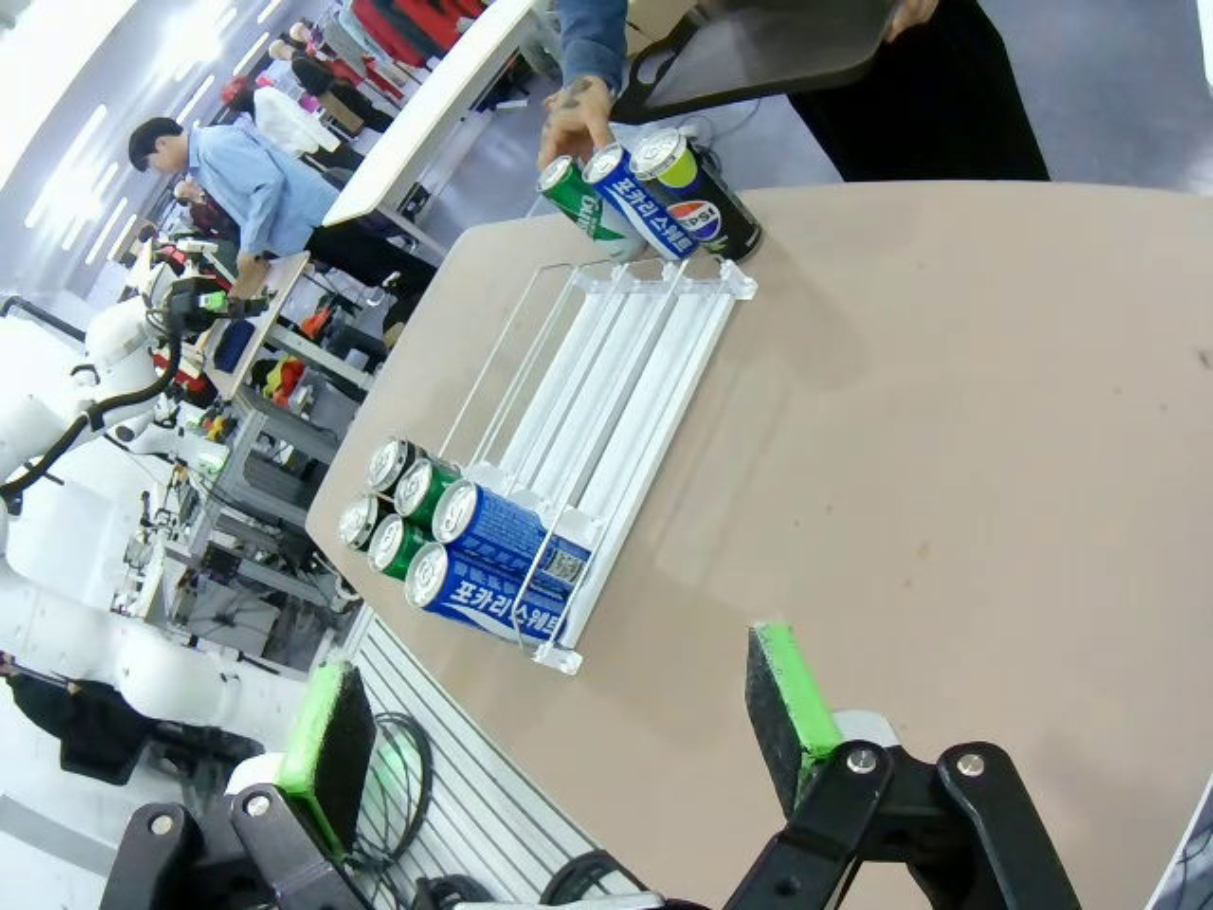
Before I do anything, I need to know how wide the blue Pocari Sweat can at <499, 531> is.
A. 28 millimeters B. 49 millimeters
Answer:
B
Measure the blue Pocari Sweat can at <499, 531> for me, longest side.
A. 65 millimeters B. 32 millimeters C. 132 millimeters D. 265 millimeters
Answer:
C
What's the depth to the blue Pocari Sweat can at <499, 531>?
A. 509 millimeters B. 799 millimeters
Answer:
A
